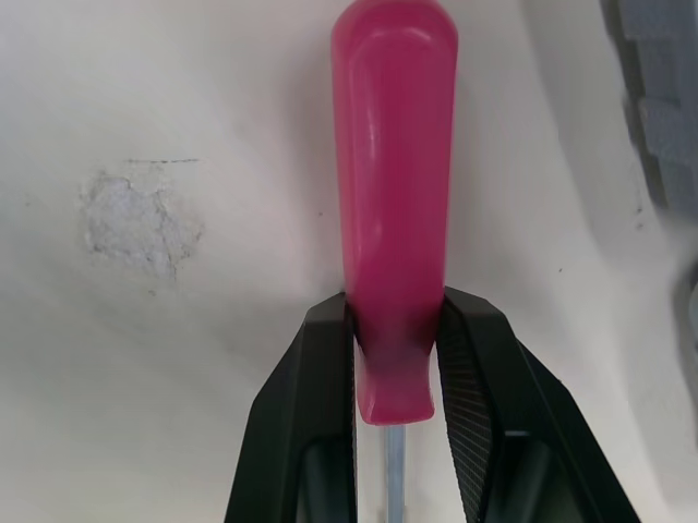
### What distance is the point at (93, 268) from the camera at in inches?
3.4 in.

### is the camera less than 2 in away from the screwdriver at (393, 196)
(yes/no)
No.

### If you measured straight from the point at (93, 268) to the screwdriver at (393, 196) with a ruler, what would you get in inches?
2.5 in.

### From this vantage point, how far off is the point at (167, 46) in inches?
2.9 in.

